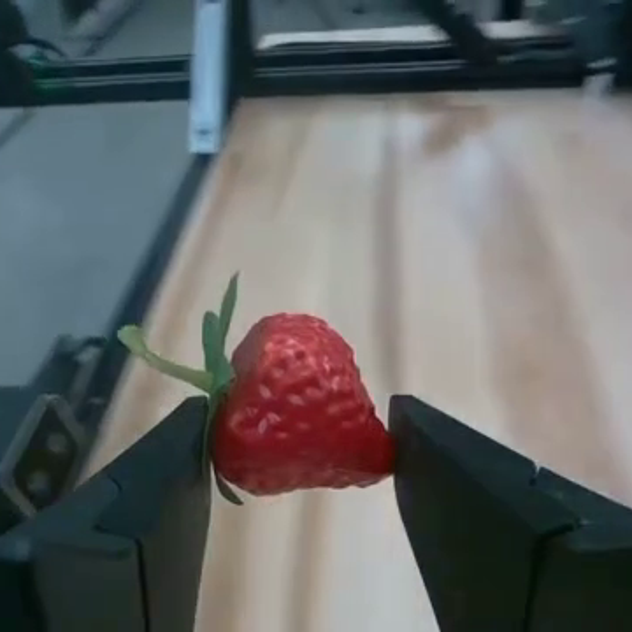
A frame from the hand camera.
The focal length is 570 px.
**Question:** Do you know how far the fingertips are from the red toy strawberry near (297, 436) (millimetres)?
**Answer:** 12 millimetres

